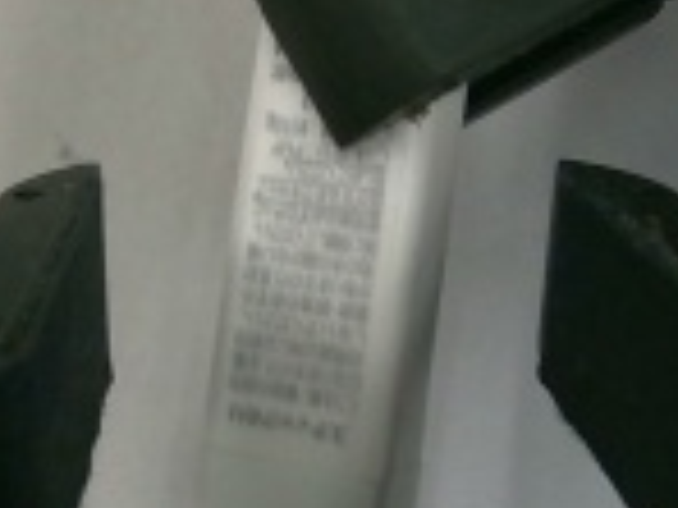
Less than 20 centimetres from the camera: is that where point (405,313) is? Reply YES or NO. Answer: YES.
Less than 30 centimetres from the camera: is that where point (487,395) is? Reply YES or NO. Answer: YES.
Less than 21 centimetres from the camera: is that where point (254,336) is? Reply YES or NO. Answer: YES.
Less than 4 centimetres from the camera: is that where point (405,240) is? Reply YES or NO. Answer: NO.
Less than 26 centimetres from the camera: is that where point (11,112) is? Reply YES or NO. Answer: YES.
Less than 6 centimetres from the camera: is that where point (396,240) is? Reply YES or NO. Answer: NO.
